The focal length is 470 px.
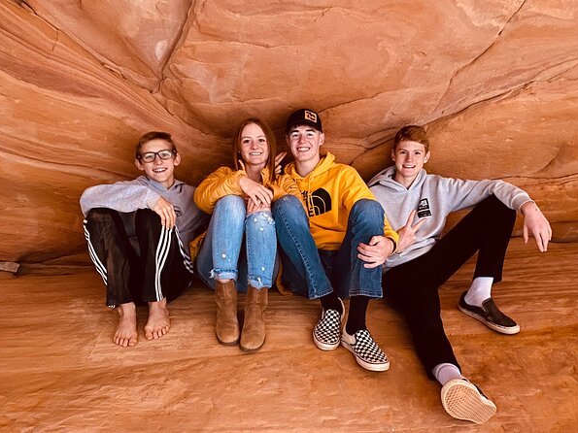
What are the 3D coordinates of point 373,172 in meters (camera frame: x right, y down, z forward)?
(0.55, -0.29, 2.99)

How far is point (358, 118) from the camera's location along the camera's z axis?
2785 millimetres

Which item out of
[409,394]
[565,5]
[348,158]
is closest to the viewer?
[409,394]

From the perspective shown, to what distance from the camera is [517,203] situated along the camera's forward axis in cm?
230

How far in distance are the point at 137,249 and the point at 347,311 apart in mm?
1163

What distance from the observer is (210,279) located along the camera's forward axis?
2.49 metres

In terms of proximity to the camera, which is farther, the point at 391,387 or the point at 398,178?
the point at 398,178

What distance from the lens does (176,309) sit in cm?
253

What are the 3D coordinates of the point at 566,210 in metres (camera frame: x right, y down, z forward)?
(1.92, -0.04, 3.18)

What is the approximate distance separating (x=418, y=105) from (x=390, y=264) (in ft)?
3.15

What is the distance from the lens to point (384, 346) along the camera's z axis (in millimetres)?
2261

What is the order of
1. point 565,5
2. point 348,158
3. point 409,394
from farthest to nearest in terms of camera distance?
1. point 348,158
2. point 565,5
3. point 409,394

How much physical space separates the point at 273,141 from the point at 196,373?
1.30 meters

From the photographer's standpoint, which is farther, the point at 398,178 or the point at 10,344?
the point at 398,178

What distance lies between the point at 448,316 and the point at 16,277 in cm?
263

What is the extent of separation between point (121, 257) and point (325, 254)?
1038 mm

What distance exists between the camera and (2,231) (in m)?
2.86

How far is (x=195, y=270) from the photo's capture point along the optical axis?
8.63 ft

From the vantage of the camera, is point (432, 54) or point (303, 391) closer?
point (303, 391)

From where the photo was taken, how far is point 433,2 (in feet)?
7.52

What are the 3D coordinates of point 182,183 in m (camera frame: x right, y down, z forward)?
(-0.61, -0.19, 2.70)

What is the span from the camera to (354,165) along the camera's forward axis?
2.98 metres

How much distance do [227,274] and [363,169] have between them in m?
1.25
